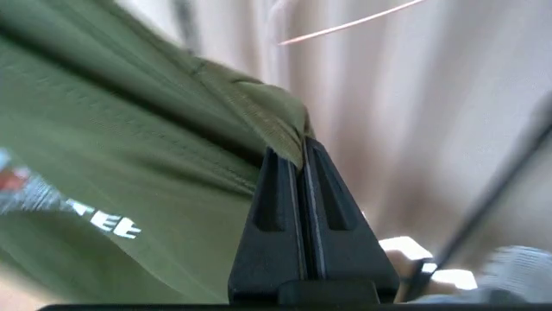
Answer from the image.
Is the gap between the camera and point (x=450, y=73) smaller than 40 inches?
yes

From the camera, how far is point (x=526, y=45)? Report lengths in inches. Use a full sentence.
From the viewpoint of this photo, point (x=526, y=45) is 19.1 inches away.

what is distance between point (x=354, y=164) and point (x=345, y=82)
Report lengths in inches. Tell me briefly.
From point (x=354, y=164) to point (x=345, y=82) it is 11.8 inches.

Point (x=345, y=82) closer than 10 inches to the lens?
no

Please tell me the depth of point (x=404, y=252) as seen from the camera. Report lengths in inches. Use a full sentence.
The distance between the camera and point (x=404, y=252) comes out to 39.9 inches.

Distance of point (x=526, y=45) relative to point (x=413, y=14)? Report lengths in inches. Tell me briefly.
The distance of point (x=413, y=14) from point (x=526, y=45) is about 7.7 inches.

